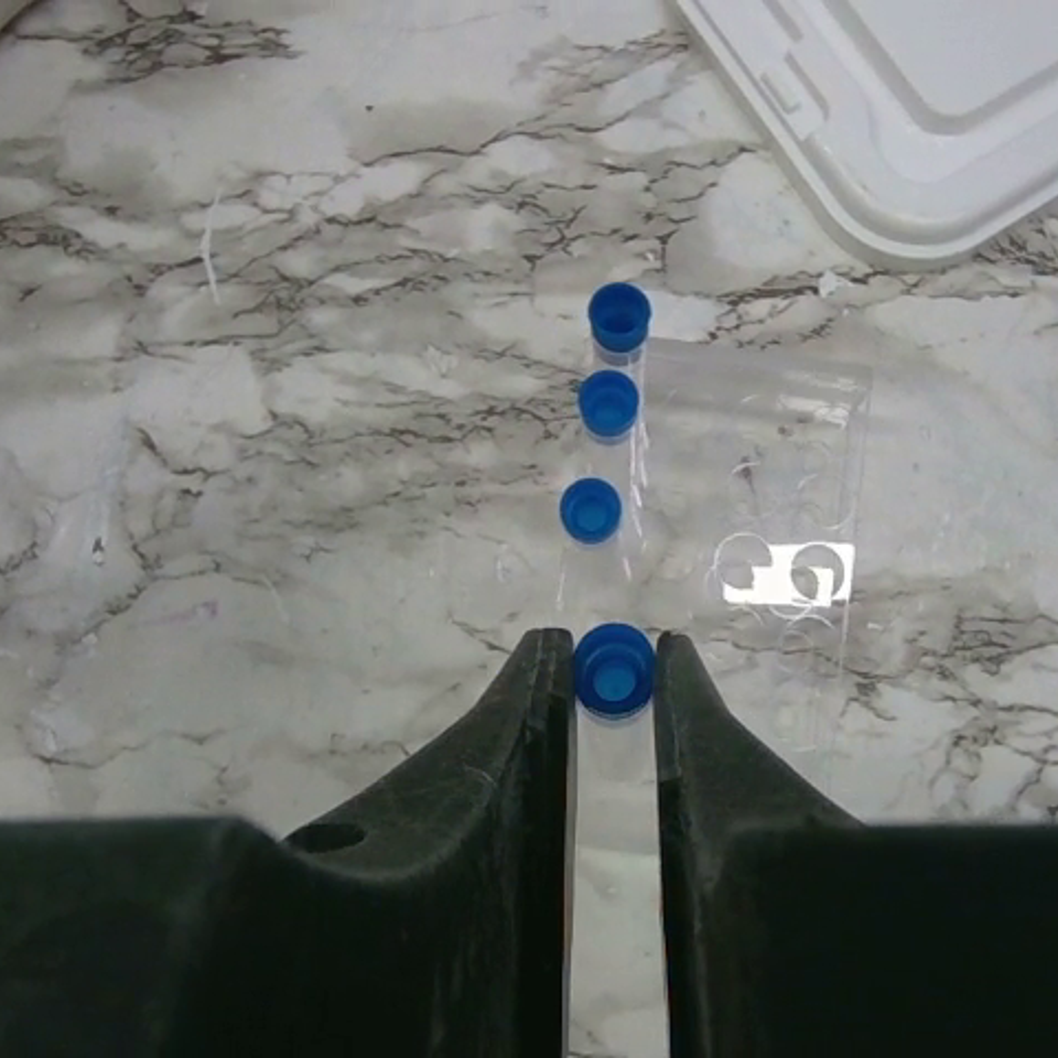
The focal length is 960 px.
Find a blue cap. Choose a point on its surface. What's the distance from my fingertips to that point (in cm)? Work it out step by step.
Where the fingertips would meet: at (617, 656), depth ≈ 14.9 cm
Blue cap: at (616, 649), depth ≈ 13.6 cm
Forward = object depth - fingertip depth = 13.6 - 14.9 = -1.3 cm
Right of the fingertips ≈ 0.0 cm
Down from the fingertips ≈ -0.3 cm
Distance = sqrt(forward^2 + right^2 + down^2) = sqrt((-1.3)^2 + 0.0^2 + (-0.3)^2) = 1.3 cm
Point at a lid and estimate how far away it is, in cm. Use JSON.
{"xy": [946, 109], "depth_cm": 28.8}
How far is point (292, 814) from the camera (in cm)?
26.8
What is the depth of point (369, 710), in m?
0.27
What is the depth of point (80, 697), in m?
0.27
